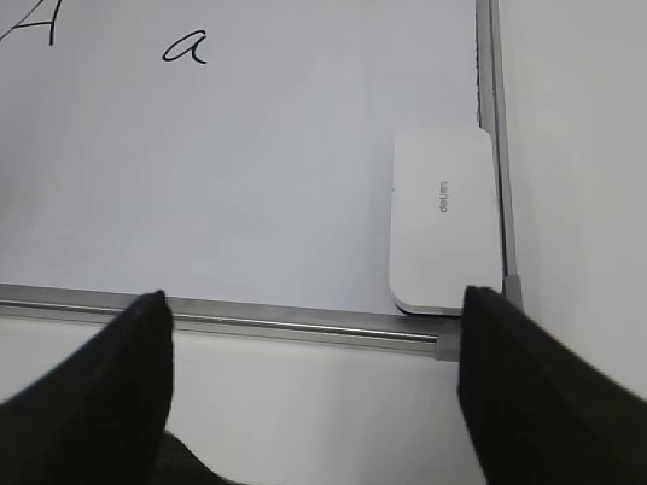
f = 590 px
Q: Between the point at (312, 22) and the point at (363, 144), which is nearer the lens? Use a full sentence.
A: Of the two, the point at (363, 144) and the point at (312, 22), the one nearest the camera is the point at (363, 144).
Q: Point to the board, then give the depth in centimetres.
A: (232, 177), 42.4 cm
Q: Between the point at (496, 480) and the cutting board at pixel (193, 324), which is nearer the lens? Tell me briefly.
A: There isn't a cutting board in this view.
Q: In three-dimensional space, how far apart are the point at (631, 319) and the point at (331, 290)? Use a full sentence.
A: Between the point at (631, 319) and the point at (331, 290), the distance is 17.4 cm.
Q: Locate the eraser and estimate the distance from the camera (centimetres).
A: (444, 221), 34.8 cm
